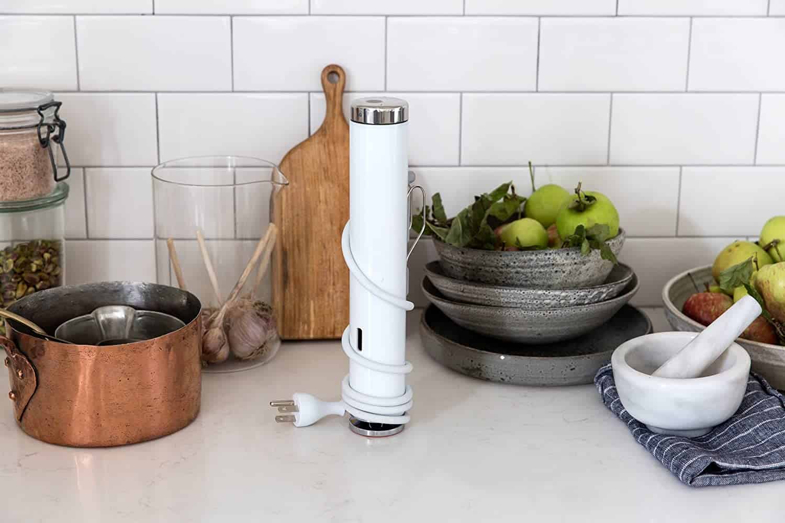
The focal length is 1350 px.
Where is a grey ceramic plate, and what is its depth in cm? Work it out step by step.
Position in the image: (528, 356)
Edge pixels: (428, 352), (651, 330)
Size in pixels = √((651 − 428)² + (352 − 330)²) = 224 px
Physical size ≈ 23.2 cm
Distance = focal length × physical size / size in pixels = 1350 × 23.2 / 224 = 139.8 cm
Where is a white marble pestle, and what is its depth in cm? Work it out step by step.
Position in the image: (711, 341)
Edge pixels: (660, 377), (758, 303)
Size in pixels = √((758 − 660)² + (377 − 303)²) = 123 px
Physical size ≈ 11.4 cm
Distance = focal length × physical size / size in pixels = 1350 × 11.4 / 123 = 125.1 cm
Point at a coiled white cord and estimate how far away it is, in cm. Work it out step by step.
Position in the image: (348, 394)
Edge pixels: (340, 415), (350, 220)
Size in pixels = √((350 − 340)² + (415 − 220)²) = 195 px
Physical size ≈ 18.3 cm
Distance = focal length × physical size / size in pixels = 1350 × 18.3 / 195 = 126.7 cm
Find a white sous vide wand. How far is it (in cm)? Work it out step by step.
Position in the image: (373, 276)
Edge pixels: (362, 433), (385, 97)
Size in pixels = √((385 − 362)² + (433 − 97)²) = 337 px
Physical size ≈ 31.1 cm
Distance = focal length × physical size / size in pixels = 1350 × 31.1 / 337 = 124.6 cm
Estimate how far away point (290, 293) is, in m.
1.488
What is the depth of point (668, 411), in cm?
123.2
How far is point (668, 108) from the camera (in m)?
1.549
